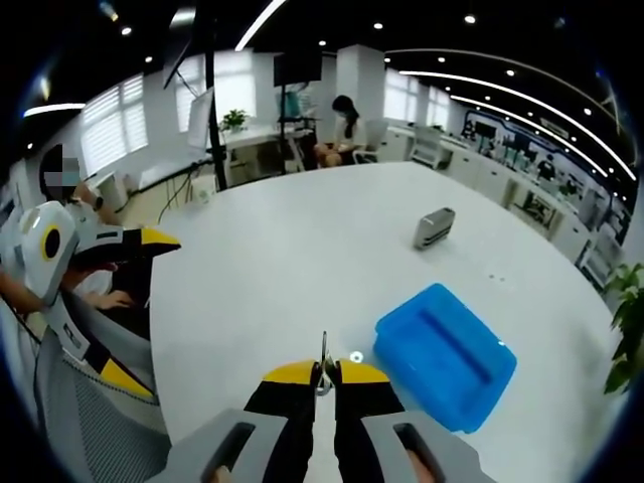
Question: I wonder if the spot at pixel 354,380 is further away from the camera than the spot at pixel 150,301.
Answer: nope

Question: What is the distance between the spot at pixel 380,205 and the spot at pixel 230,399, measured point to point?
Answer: approx. 523 millimeters

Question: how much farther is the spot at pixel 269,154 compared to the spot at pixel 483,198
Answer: approx. 1570 millimeters

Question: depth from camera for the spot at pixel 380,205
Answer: approx. 534 millimeters

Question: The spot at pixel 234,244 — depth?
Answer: approx. 394 millimeters

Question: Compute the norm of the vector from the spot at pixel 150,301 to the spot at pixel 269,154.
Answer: approx. 2397 millimeters

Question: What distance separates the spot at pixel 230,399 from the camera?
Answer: approx. 181 millimeters

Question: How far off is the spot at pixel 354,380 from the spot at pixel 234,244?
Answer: approx. 377 millimeters

